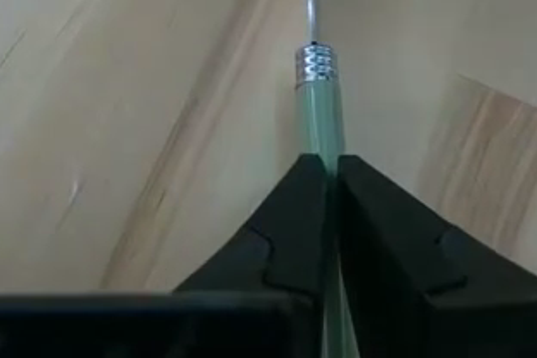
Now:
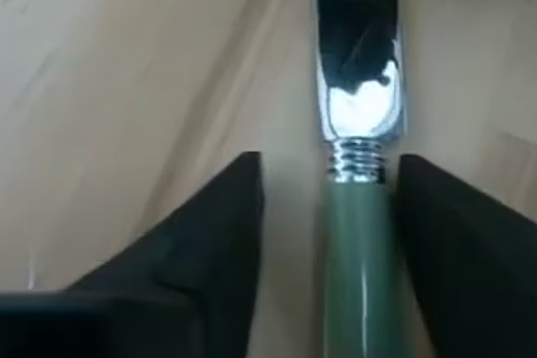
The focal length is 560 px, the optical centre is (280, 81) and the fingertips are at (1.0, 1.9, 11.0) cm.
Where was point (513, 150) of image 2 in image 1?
[473, 92]
